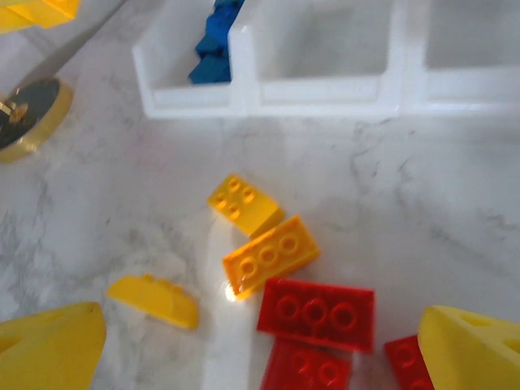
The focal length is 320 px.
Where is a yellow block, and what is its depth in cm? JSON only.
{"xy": [159, 298], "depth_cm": 20.9}
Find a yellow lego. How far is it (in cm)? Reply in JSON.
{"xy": [240, 202], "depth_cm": 23.9}
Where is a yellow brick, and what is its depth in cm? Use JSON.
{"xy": [286, 248], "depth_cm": 21.8}
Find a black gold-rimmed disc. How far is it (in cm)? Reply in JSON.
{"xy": [47, 97], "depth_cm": 46.2}
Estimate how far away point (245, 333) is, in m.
0.209
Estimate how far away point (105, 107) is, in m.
0.426
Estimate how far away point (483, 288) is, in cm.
17.4
